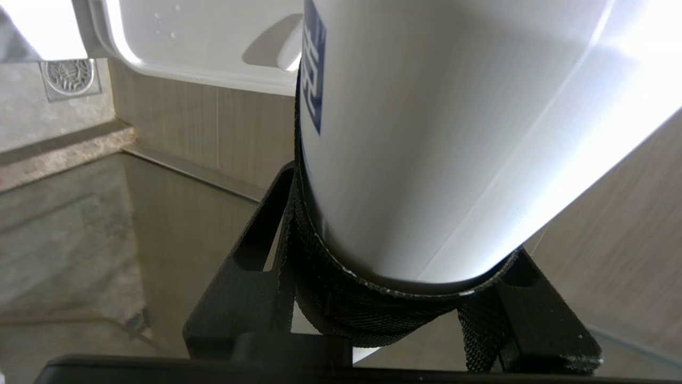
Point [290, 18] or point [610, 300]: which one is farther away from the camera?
Point [610, 300].
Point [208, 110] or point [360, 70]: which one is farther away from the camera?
Point [208, 110].
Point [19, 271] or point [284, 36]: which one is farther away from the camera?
Point [19, 271].
